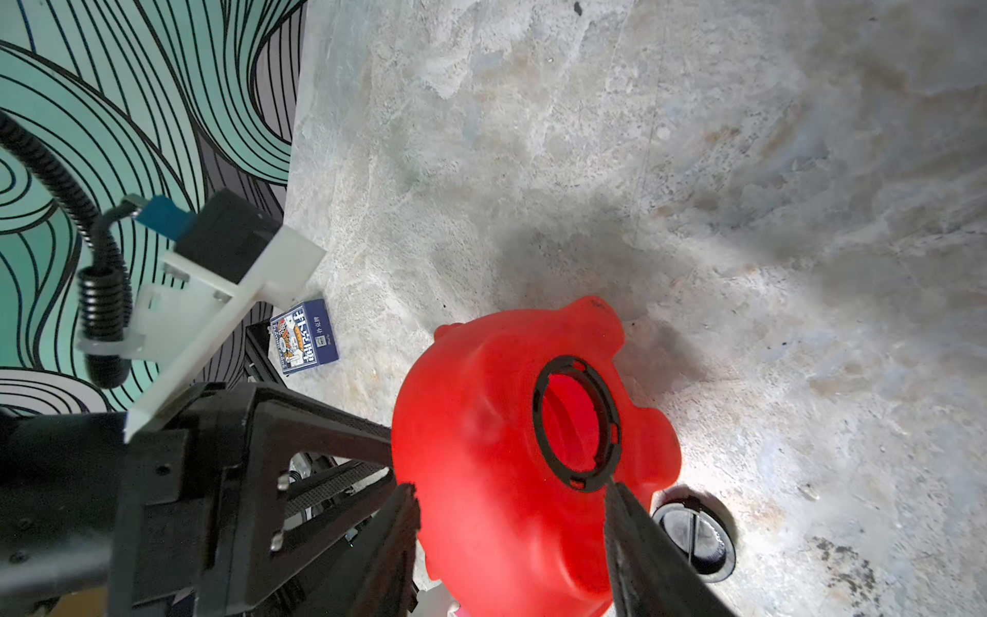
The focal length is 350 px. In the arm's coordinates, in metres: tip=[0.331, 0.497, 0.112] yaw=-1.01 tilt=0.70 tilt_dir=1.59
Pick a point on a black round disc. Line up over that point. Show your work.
Black round disc: at (694, 540)
Spot straight below the gripper: (504, 502)
Offset right in the picture ~ 0.036 m
Offset up in the picture ~ -0.061 m
Picture right, in the arm's axes = (cos(yaw), sin(yaw)) = (cos(-1.01), sin(-1.01)) = (0.532, -0.847)
Picture up, in the arm's axes = (-sin(yaw), cos(yaw)) = (0.847, 0.532)
Move = offset right * picture right + offset up * picture up = 0.036 * (0.532, -0.847) + (-0.061) * (0.847, 0.532) = (-0.033, -0.063) m
New position = tip + move = (0.331, 0.497) + (-0.033, -0.063) = (0.298, 0.434) m
Distance to move = sqrt((-0.033)**2 + (-0.063)**2) = 0.071 m
Lined up before the move (within 0.02 m)? 0.071 >= 0.02, so no
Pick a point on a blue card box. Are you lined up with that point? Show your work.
Blue card box: at (302, 336)
Spot straight below the gripper: (504, 502)
Offset right in the picture ~ -0.310 m
Offset up in the picture ~ -0.010 m (as if seen from straight overhead; perspective puts the point's pixel above the landing spot)
Picture right, in the arm's axes = (cos(yaw), sin(yaw)) = (cos(-1.01), sin(-1.01)) = (0.532, -0.847)
Picture up, in the arm's axes = (-sin(yaw), cos(yaw)) = (0.847, 0.532)
Move = offset right * picture right + offset up * picture up = -0.310 * (0.532, -0.847) + (-0.010) * (0.847, 0.532) = (-0.173, 0.257) m
New position = tip + move = (0.331, 0.497) + (-0.173, 0.257) = (0.158, 0.754) m
Distance to move = sqrt((-0.173)**2 + 0.257**2) = 0.310 m
Lined up (within 0.02 m)? 0.310 >= 0.02, so no
